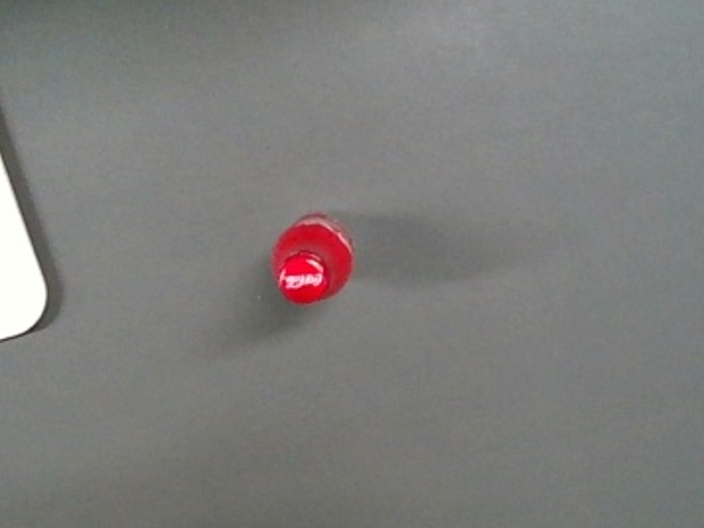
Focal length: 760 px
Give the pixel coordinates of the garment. no garment in view
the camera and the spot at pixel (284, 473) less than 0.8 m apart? yes
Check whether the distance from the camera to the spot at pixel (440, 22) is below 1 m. yes
